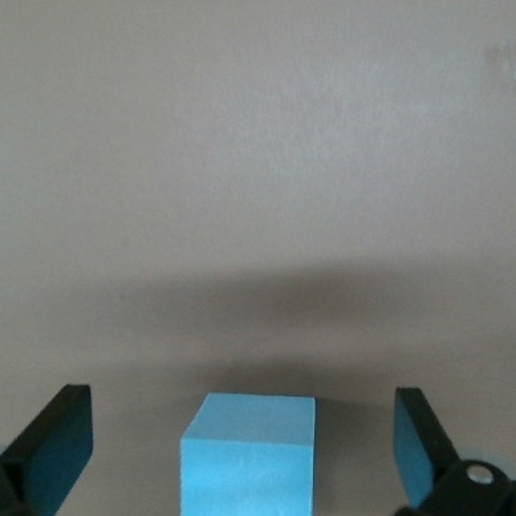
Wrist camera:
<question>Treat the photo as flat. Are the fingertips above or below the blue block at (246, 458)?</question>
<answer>Above.</answer>
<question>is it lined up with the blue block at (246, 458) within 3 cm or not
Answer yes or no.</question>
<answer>No.</answer>
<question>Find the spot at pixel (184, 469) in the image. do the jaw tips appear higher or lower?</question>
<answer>Higher.</answer>
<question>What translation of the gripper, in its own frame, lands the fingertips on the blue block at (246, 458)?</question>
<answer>Left 0.4 cm; down 5.6 cm; forward 5.8 cm.</answer>
